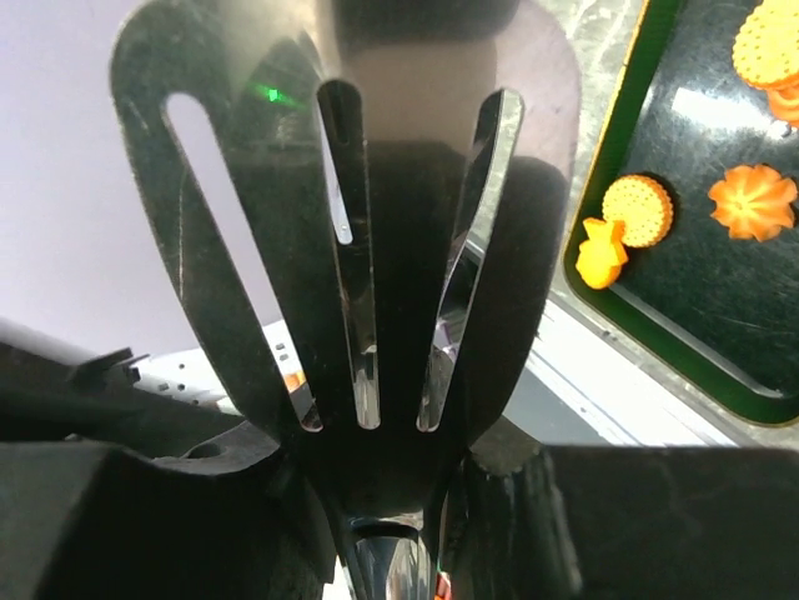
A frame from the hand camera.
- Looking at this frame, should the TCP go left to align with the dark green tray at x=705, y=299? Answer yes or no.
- no
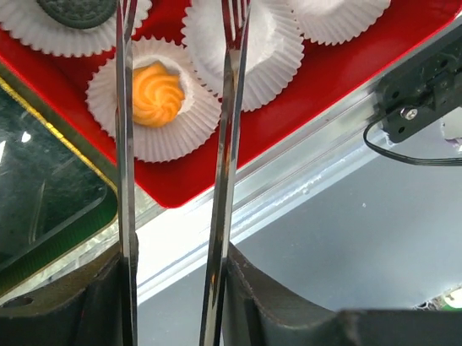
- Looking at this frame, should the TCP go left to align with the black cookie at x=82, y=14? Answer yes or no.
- yes
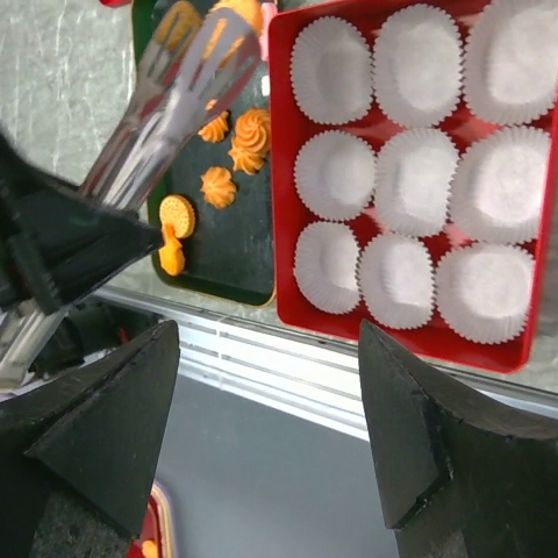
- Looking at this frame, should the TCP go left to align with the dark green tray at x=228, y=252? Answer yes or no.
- yes
